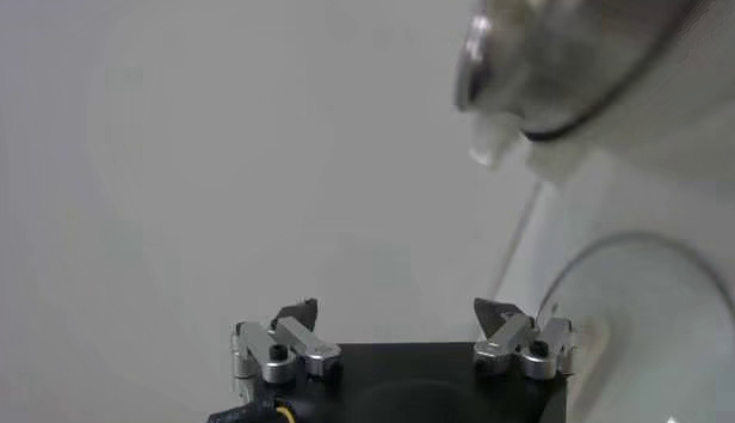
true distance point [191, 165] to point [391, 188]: 33.4 centimetres
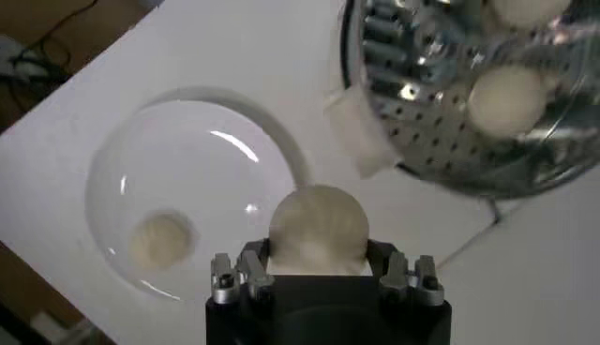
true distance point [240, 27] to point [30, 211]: 42.6 centimetres
